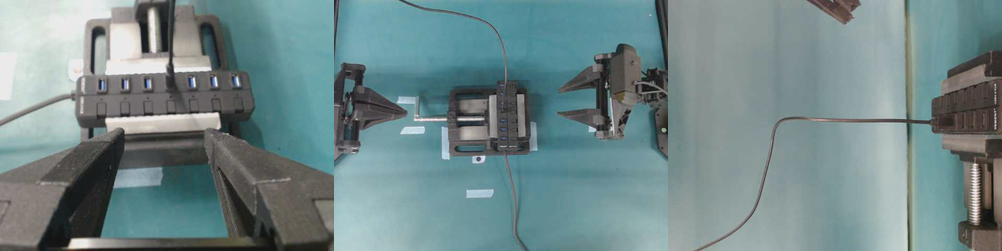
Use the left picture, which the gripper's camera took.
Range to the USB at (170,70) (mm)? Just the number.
293
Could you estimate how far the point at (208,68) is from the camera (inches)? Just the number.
12.9
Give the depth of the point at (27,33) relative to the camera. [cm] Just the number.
40.5
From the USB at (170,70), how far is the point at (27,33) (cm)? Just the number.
21.4
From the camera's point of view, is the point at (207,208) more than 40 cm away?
No.
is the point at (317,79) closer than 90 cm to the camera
Yes.
